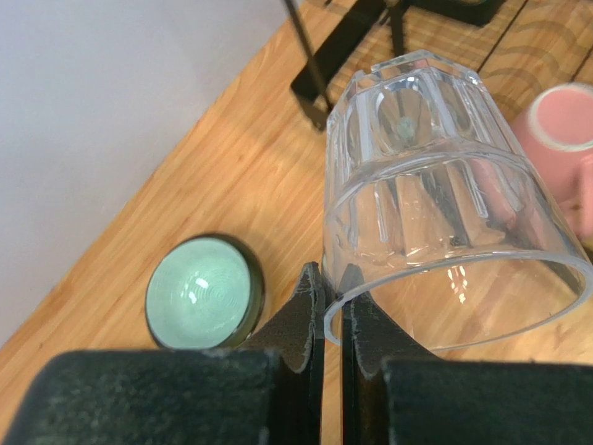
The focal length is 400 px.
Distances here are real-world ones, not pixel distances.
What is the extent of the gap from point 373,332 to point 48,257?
54.0 cm

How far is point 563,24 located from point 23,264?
689 mm

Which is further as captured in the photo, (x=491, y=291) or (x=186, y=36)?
(x=186, y=36)

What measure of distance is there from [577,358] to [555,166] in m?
0.18

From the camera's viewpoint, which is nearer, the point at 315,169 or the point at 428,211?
the point at 428,211

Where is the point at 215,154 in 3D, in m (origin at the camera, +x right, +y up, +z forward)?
(-0.104, 0.089, 0.536)

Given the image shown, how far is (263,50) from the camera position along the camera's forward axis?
569mm

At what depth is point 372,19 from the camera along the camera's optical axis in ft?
1.61

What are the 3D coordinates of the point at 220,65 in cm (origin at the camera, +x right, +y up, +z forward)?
(-9.8, 20.7, 54.2)

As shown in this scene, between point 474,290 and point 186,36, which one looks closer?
point 474,290

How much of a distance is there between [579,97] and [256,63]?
41.0cm

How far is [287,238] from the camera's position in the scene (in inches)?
18.22

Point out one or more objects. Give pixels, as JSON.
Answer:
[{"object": "clear glass cup", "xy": [437, 204]}]

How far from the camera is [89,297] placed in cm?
52.8

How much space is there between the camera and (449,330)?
148 mm

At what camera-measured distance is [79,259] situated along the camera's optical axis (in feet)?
1.81

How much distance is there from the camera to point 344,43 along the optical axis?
0.47 meters

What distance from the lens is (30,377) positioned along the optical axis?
0.52 meters
